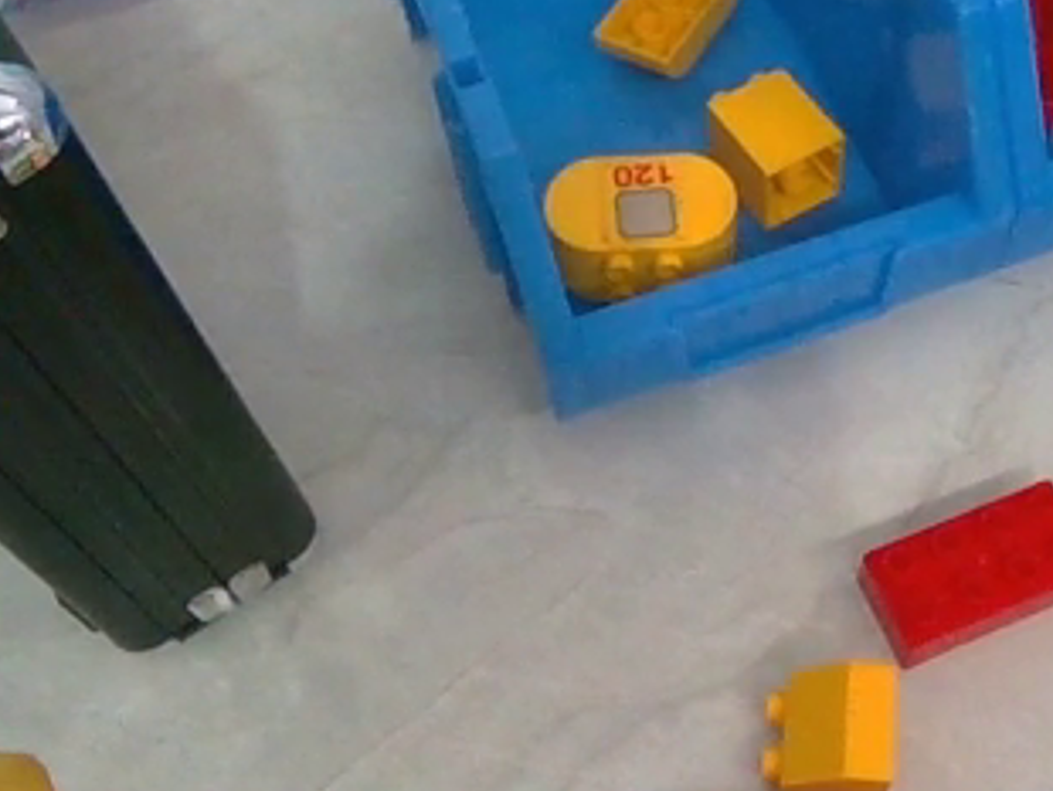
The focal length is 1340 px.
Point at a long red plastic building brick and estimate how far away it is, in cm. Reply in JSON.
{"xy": [983, 572], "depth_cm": 38.6}
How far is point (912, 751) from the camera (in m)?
0.378
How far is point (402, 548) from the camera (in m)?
0.413
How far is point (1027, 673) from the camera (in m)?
0.390
